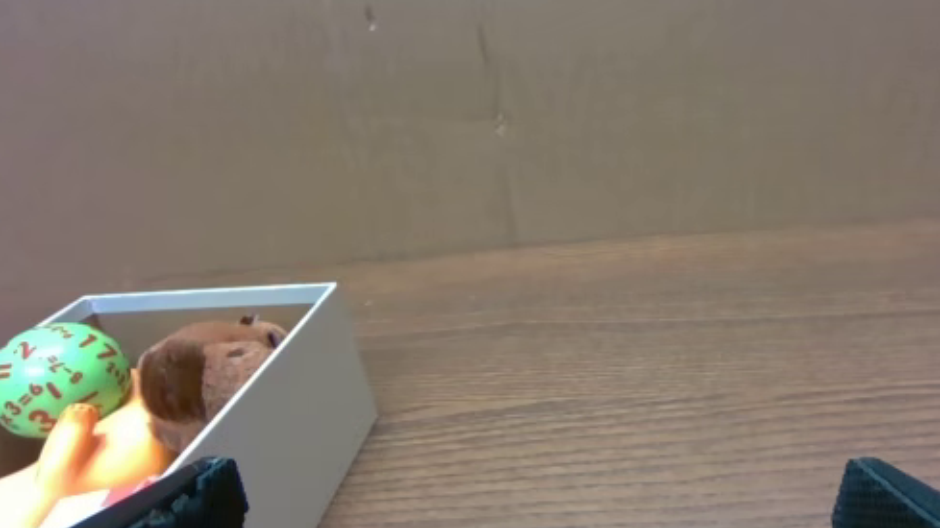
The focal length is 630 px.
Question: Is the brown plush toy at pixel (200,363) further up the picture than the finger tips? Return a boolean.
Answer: true

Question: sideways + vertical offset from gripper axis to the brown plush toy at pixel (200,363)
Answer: 165mm left and 101mm down

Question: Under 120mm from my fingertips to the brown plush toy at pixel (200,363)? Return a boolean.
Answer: false

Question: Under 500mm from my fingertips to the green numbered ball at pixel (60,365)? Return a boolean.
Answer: true

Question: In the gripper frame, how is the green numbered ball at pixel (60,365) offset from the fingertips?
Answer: 259mm left, 119mm down and 211mm forward

